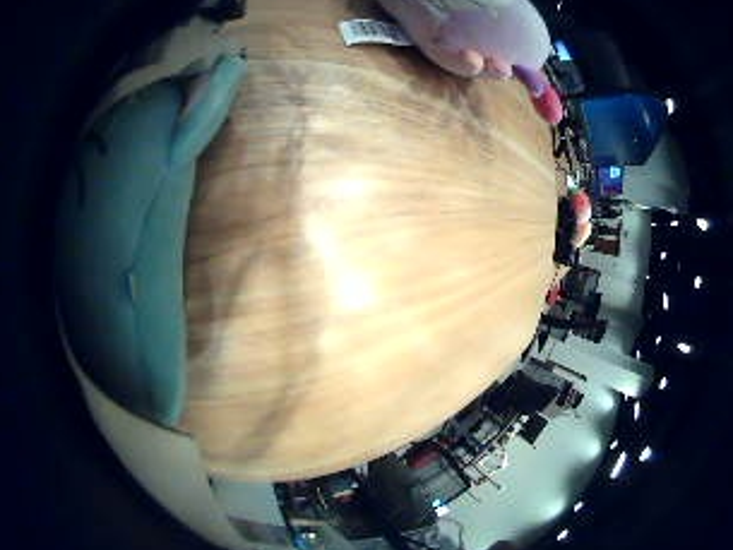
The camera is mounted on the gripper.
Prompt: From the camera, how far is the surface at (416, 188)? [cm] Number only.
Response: 8.4

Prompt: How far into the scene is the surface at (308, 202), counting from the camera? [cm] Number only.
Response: 6.8

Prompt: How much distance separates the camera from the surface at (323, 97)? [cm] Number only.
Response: 5.5

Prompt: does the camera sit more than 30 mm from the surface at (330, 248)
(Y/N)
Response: Y

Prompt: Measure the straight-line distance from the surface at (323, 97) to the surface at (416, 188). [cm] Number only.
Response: 6.4

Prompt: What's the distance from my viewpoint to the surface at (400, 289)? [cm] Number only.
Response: 9.7

